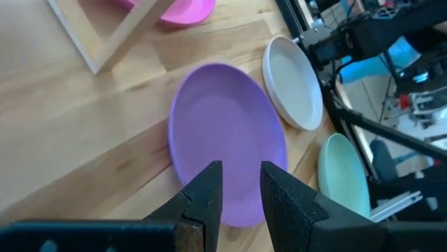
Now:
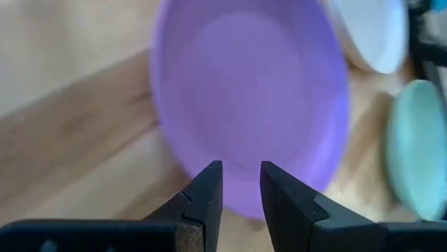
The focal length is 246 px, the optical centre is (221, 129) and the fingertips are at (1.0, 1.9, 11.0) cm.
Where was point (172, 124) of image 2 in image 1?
[179, 165]
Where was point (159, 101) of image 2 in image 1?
[175, 151]
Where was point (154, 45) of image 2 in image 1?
[171, 114]
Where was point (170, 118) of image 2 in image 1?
[178, 161]
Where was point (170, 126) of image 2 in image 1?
[179, 166]
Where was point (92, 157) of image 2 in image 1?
[130, 188]
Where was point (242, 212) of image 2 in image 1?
[228, 222]
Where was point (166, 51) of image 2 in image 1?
[176, 121]
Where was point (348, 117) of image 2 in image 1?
[286, 159]
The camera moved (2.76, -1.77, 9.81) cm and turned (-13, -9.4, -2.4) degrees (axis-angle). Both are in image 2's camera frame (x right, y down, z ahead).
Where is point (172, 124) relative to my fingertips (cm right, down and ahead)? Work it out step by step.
Match in image 1: (179, 165)
Lens distortion: small
With the camera's turn undone = (179, 165) rotated by (13, 9.4, 2.4) degrees = (220, 108)
Parallax in x = 220 - 172 = 48 px
Pixels from centre = 220 - 221 = -1 px
Depth = (focal length * move right - pixels from centre * move ahead) / parallax = (246 * 2.76 - (-1) * 9.81) / 48 = (678.96 - (-9.81)) / 48 = 688.77 / 48 = 14.3 cm
Right of the camera = (x - centre x) * depth / focal length = (172 - 221) * 14.3 / 246 = -2.8 cm
Down from the camera = (y - centre y) * depth / focal length = (124 - 129) * 14.3 / 246 = -0.3 cm
From the fingertips = (right, down, depth) - fingertips = (-2.8, -0.3, 14.3) - (1.0, 1.9, 11.0) = (-3.8, -2.2, 3.3) cm
If I closed now, would that point be between the fingertips? no
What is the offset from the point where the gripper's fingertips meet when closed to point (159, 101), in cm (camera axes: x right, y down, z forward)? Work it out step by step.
Match in image 1: (175, 151)
Lens distortion: small
With the camera's turn undone = (175, 151) rotated by (13, 9.4, 2.4) degrees = (216, 94)
Parallax in x = 216 - 159 = 57 px
Pixels from centre = 216 - 221 = -5 px
Depth = (focal length * move right - pixels from centre * move ahead) / parallax = (246 * 2.76 - (-5) * 9.81) / 57 = (678.96 - (-49.05)) / 57 = 728.01 / 57 = 12.8 cm
Right of the camera = (x - centre x) * depth / focal length = (159 - 221) * 12.8 / 246 = -3.2 cm
Down from the camera = (y - centre y) * depth / focal length = (101 - 129) * 12.8 / 246 = -1.5 cm
From the fingertips = (right, down, depth) - fingertips = (-3.2, -1.5, 12.8) - (1.0, 1.9, 11.0) = (-4.2, -3.4, 1.8) cm
If I closed now, would that point be between the fingertips? no
